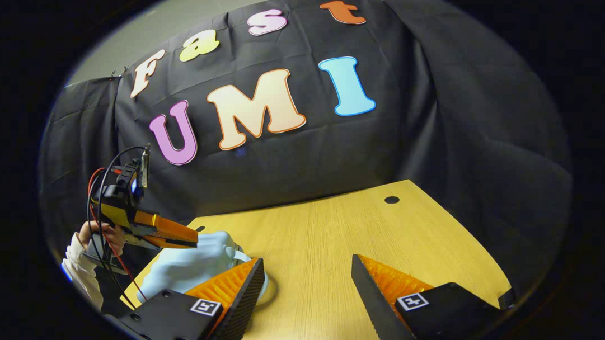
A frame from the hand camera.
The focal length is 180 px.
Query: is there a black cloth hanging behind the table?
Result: yes, there is
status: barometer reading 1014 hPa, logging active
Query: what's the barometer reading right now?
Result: 1014 hPa
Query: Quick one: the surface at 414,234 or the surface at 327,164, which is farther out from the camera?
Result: The surface at 327,164.
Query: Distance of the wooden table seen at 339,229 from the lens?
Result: About 0.565 meters.
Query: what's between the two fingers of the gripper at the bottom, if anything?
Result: nothing is clamped between them, the gripper is open.
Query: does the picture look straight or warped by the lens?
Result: warped, like a fisheye lens
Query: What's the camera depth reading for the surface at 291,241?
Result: About 0.563 meters.
